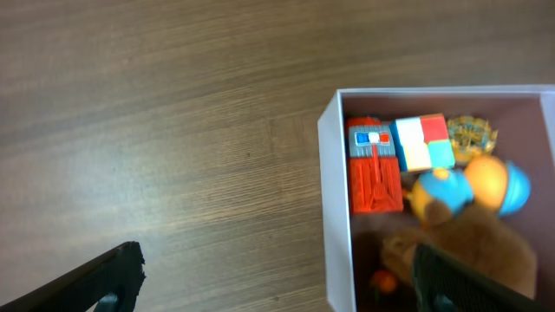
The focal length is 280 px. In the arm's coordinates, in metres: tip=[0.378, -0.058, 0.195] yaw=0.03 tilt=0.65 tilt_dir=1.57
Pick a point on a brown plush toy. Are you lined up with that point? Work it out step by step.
Brown plush toy: pixel (471, 235)
Spot straight below the gripper: (271, 226)
Error right in the image ≈ 0.167 m
Error up in the image ≈ -0.004 m
Image right, in the arm's axes = (cos(yaw), sin(yaw)) = (cos(0.03), sin(0.03)) = (1.000, 0.030)
Image up, in the arm's axes = (-sin(yaw), cos(yaw)) = (-0.030, 1.000)
Move = error right × image right + error up × image up = 0.167 × (1.000, 0.030) + (-0.004) × (-0.030, 1.000) = (0.167, 0.001) m
Goal = tip + move = (0.378, -0.058) + (0.167, 0.001) = (0.545, -0.057) m
Distance to move = √(0.167² + 0.001²) = 0.167 m
Lined up (within 0.02 m)? 0.167 ≥ 0.02, so no
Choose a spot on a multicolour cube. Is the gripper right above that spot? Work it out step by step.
Multicolour cube: pixel (419, 133)
Spot straight below the gripper: (271, 226)
Error right in the image ≈ 0.139 m
Error up in the image ≈ 0.089 m
Image right, in the arm's axes = (cos(yaw), sin(yaw)) = (cos(0.03), sin(0.03)) = (1.000, 0.030)
Image up, in the arm's axes = (-sin(yaw), cos(yaw)) = (-0.030, 1.000)
Move = error right × image right + error up × image up = 0.139 × (1.000, 0.030) + 0.089 × (-0.030, 1.000) = (0.136, 0.093) m
Goal = tip + move = (0.378, -0.058) + (0.136, 0.093) = (0.514, 0.035) m
Distance to move = √(0.136² + 0.093²) = 0.165 m
Lined up (within 0.02 m)? 0.165 ≥ 0.02, so no
